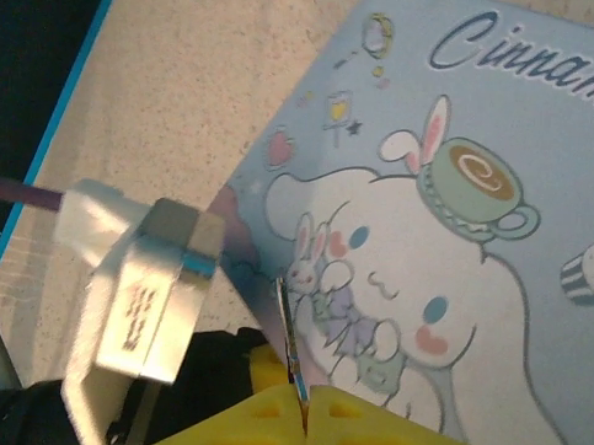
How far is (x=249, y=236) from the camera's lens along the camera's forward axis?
188 mm

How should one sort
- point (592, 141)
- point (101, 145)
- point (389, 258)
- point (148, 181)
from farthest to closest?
1. point (101, 145)
2. point (148, 181)
3. point (389, 258)
4. point (592, 141)

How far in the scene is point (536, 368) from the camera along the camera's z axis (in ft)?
0.359

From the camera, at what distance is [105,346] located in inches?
4.90

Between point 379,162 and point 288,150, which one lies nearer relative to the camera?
point 379,162

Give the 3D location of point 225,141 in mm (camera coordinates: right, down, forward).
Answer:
(-52, -59, 356)

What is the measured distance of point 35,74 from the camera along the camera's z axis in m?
0.662

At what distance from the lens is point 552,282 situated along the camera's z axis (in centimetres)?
11.3

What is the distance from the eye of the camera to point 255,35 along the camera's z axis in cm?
37.1

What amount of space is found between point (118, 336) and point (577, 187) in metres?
0.120

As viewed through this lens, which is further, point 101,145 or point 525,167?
point 101,145

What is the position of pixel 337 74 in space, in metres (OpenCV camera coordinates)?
(0.015, -0.056, 0.183)

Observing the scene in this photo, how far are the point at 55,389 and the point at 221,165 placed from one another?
0.673ft

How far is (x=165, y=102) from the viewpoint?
440 mm

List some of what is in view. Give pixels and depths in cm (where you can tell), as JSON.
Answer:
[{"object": "key", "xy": [289, 332]}, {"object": "tin", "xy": [495, 241], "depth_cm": 12.5}]

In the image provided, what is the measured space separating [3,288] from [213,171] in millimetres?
403

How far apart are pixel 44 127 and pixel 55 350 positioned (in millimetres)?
378

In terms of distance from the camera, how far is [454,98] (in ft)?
0.476
